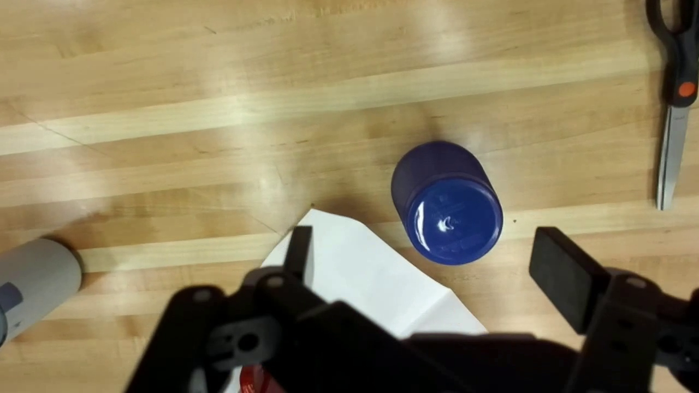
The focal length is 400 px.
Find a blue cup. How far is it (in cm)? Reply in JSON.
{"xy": [452, 218], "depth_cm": 24.2}
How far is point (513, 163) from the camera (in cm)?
33.9
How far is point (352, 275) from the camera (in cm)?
38.3
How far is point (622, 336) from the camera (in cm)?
8.6
